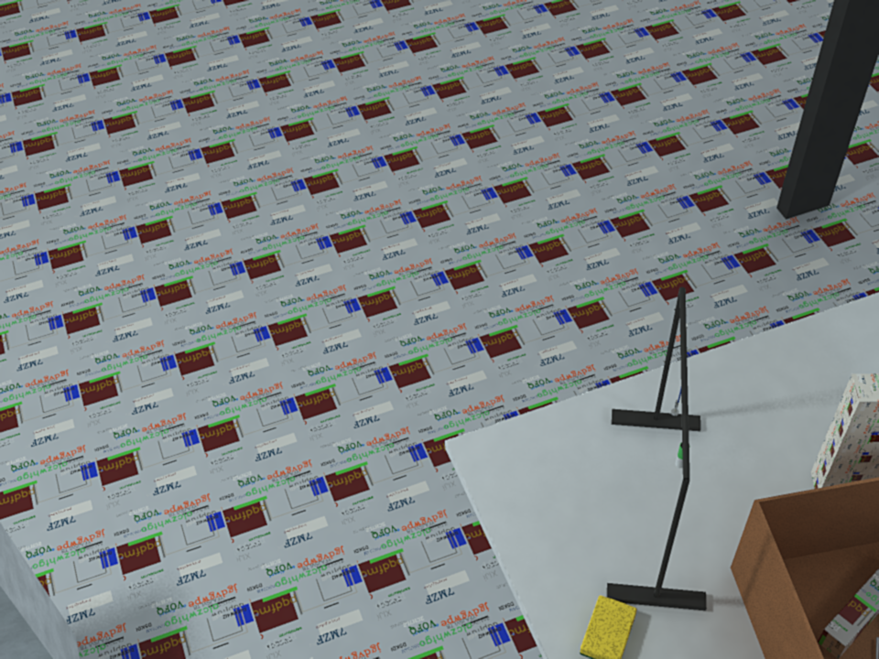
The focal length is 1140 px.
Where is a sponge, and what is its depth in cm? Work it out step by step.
Pixel: (608, 630)
Opposite edges: (589, 624), (628, 637)
Size in the image = √((628 - 589)² + (637 - 624)²) = 41 px
True size ≈ 6.4 cm
Distance from the camera = focal length × true size / size in the image = 1140 × 6.4 / 41 = 178.0 cm
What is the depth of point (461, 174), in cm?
378.0
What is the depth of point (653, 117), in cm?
392.7
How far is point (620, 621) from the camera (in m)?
1.822
